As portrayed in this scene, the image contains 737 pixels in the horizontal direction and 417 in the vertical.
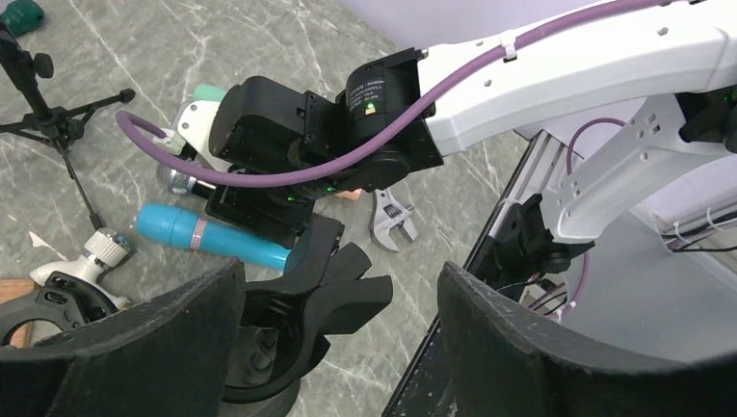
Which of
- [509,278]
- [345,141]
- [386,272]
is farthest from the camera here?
[509,278]

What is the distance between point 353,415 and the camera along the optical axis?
0.455m

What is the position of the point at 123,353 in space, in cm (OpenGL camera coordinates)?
(-4.3, -2.5, -7.0)

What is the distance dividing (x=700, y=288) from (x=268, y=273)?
2.388 feet

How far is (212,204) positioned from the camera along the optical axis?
397 mm

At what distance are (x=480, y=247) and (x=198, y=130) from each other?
1.385 feet

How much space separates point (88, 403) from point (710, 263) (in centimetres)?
95.9

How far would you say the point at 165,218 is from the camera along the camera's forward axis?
0.446 m

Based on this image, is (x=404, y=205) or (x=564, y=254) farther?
(x=404, y=205)

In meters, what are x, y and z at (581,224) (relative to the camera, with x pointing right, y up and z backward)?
(0.230, -0.018, -0.454)

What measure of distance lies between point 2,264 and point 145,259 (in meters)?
0.135

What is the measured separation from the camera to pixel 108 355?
66 mm

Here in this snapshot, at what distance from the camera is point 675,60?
238 mm

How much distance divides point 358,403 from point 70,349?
1.453 feet

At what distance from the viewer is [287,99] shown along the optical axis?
297 millimetres

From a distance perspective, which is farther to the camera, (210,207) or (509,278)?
(509,278)

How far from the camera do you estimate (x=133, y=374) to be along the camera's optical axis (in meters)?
0.073

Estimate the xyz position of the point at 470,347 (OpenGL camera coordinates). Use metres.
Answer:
(0.027, -0.036, -0.108)

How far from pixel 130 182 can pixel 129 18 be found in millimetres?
273

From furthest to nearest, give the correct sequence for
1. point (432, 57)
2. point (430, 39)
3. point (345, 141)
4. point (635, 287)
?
point (430, 39), point (635, 287), point (345, 141), point (432, 57)

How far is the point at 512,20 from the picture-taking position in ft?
2.170

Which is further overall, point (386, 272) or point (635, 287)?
point (635, 287)

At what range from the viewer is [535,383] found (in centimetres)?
7.1
